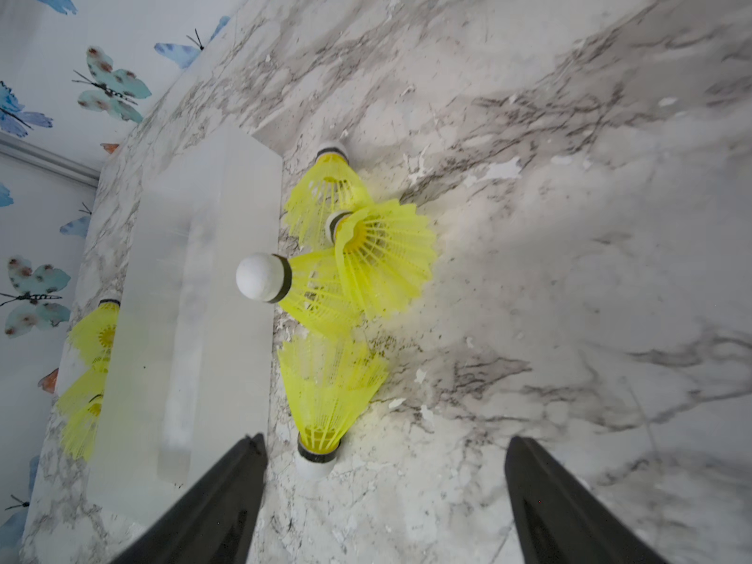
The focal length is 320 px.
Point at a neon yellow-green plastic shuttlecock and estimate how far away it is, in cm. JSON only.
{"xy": [382, 237], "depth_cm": 21.0}
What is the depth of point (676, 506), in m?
0.117
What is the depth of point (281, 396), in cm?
24.7
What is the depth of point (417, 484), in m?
0.171
